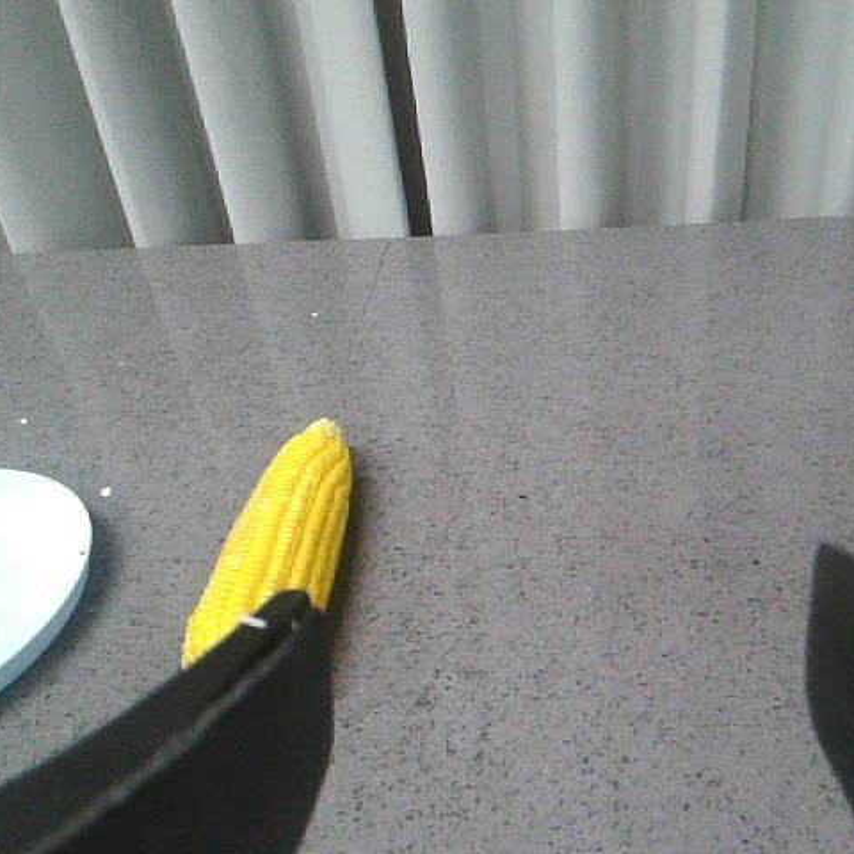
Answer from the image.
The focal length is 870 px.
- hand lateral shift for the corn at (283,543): left by 12.2 centimetres
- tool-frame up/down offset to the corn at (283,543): down by 11.7 centimetres
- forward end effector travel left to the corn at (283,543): 23.5 centimetres
